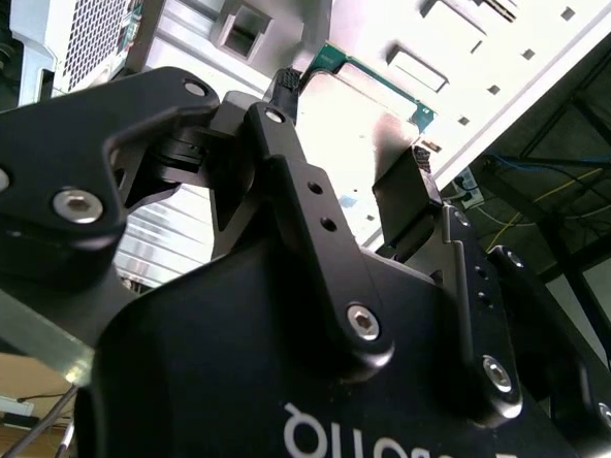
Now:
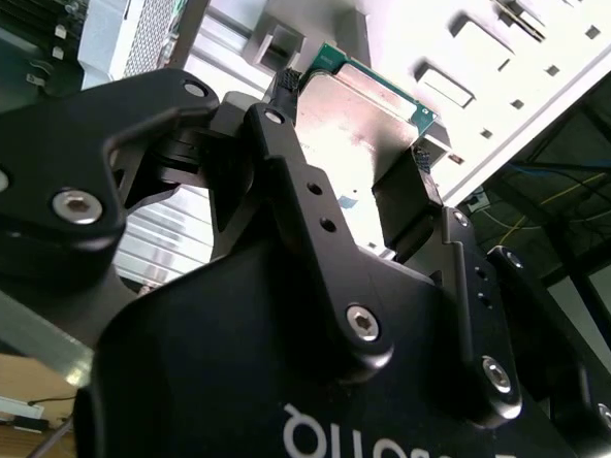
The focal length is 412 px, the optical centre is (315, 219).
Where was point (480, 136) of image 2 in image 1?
[458, 123]
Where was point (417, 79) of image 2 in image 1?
[388, 63]
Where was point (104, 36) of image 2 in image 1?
[35, 3]
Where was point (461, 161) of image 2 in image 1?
[439, 149]
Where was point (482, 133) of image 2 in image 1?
[459, 120]
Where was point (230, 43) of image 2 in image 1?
[196, 26]
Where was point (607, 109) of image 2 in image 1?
[601, 105]
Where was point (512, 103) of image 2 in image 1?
[489, 89]
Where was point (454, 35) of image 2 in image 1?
[424, 16]
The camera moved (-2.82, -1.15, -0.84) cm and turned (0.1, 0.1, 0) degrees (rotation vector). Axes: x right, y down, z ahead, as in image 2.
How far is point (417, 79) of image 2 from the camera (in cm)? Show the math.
In image 1: (388, 63)
Lens distortion: small
Without the rotation = (388, 63) rotated by (-0.1, -0.1, 0) degrees = (387, 64)
Disparity in x = 387 - 417 = -30 px
Pixels from centre = 387 - 315 = 72 px
Depth = (focal length * move right - pixels from centre * move ahead) / disparity = (412 * (-2.82) - 72 * (-0.84)) / (-30) = (-1161.84 - (-60.48)) / (-30) = -1101.36 / (-30) = 36.7 cm
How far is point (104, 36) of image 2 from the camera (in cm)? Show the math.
In image 1: (35, 3)
Lens distortion: small
Without the rotation = (35, 3) rotated by (-0.1, -0.1, 0) degrees = (34, 4)
Disparity in x = 34 - 104 = -70 px
Pixels from centre = 34 - 315 = -281 px
Depth = (focal length * move right - pixels from centre * move ahead) / disparity = (412 * (-2.82) - (-281) * (-0.84)) / (-70) = (-1161.84 - 236.04) / (-70) = -1397.88 / (-70) = 20.0 cm
